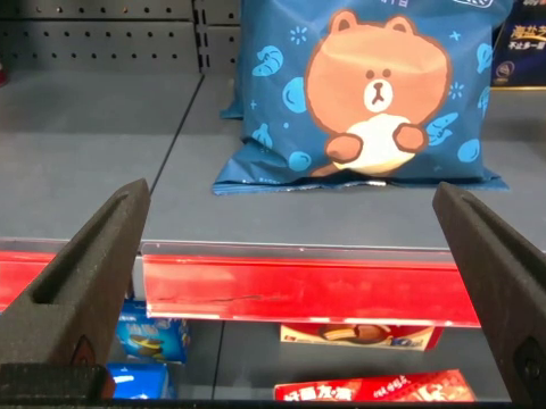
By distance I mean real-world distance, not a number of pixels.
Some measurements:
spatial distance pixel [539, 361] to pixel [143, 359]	598 millimeters.
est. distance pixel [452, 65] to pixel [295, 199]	135 millimeters.
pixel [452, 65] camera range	239 millimeters.
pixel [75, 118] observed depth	366 millimeters.
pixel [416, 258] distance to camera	232 millimeters.
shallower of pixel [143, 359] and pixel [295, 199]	Pixel [295, 199].
